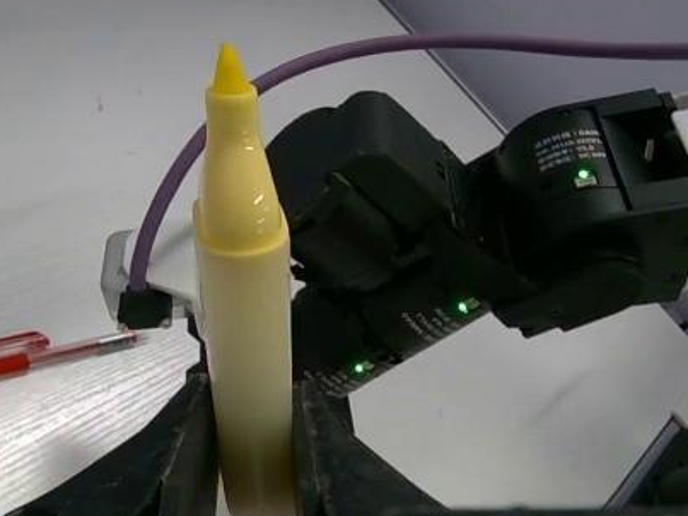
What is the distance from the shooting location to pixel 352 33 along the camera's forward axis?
808 mm

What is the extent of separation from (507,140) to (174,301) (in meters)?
0.158

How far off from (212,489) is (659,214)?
0.213 metres

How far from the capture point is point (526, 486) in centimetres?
52.7

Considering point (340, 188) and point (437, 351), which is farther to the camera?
point (437, 351)

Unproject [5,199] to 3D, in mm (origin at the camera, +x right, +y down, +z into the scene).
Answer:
(-237, -42, 453)

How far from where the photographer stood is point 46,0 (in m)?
0.595

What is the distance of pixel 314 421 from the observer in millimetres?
111

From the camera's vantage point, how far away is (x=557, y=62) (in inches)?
32.50

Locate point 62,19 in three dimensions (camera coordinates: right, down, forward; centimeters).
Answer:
(-25.0, -21.1, 58.9)

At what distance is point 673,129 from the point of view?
27.0 centimetres

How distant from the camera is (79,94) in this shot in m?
0.545

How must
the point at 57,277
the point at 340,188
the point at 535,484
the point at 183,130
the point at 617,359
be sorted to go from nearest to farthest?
the point at 340,188 < the point at 57,277 < the point at 535,484 < the point at 183,130 < the point at 617,359

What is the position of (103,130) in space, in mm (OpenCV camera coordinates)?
(-195, -103, 534)

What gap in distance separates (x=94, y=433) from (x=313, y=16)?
22.20 inches

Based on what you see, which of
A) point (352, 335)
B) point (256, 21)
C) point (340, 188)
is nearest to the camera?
point (340, 188)

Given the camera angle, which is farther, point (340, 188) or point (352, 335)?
point (352, 335)

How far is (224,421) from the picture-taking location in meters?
0.110

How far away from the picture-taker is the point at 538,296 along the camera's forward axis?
0.871 feet

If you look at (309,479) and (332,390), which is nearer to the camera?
(309,479)

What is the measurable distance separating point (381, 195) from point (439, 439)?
1.025ft

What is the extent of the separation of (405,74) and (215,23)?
233 millimetres

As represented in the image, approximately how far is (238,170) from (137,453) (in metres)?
0.044
